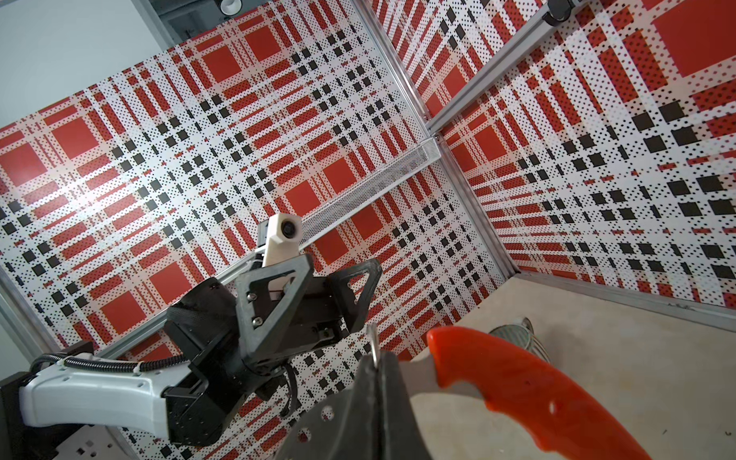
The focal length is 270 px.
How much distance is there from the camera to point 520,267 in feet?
2.559

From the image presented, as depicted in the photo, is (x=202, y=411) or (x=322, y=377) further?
(x=322, y=377)

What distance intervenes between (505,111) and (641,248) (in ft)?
1.081

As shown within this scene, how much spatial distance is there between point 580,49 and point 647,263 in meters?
0.362

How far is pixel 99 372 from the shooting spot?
30.2 centimetres

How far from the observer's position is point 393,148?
0.764 m

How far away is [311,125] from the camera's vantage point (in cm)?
72.8

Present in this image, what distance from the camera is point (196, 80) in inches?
26.82

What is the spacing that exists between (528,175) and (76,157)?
40.37 inches

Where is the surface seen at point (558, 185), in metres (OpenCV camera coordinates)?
(0.378, -0.083, 0.519)

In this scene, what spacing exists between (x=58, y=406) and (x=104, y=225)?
1.619ft

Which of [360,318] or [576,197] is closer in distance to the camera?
[360,318]

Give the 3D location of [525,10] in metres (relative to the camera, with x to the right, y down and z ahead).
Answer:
(0.240, -0.313, 0.392)

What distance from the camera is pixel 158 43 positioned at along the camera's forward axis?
0.737m

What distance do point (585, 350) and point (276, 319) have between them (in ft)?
1.617

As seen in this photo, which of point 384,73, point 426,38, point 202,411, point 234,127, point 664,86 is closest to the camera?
point 202,411

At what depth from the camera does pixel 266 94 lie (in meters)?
0.708

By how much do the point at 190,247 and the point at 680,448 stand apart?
0.879m

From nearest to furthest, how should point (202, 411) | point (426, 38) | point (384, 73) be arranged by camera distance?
1. point (202, 411)
2. point (426, 38)
3. point (384, 73)

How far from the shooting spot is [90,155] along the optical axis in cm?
65.0

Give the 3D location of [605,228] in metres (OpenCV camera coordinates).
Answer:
(0.442, -0.003, 0.484)

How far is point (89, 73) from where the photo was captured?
70.8cm

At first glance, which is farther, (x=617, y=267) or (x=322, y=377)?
(x=322, y=377)
